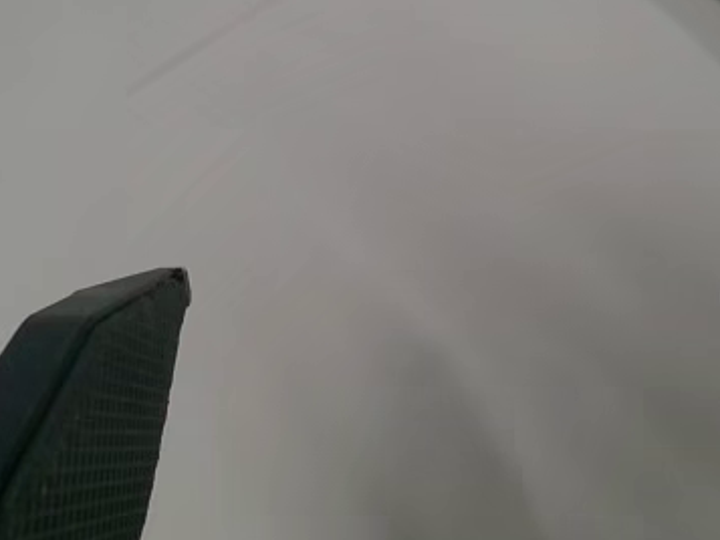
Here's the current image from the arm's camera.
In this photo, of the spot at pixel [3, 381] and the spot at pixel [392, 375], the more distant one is the spot at pixel [392, 375].
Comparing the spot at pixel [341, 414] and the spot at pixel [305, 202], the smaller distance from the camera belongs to the spot at pixel [341, 414].
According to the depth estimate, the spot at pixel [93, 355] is 7 cm from the camera.
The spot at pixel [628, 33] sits 19 cm from the camera.
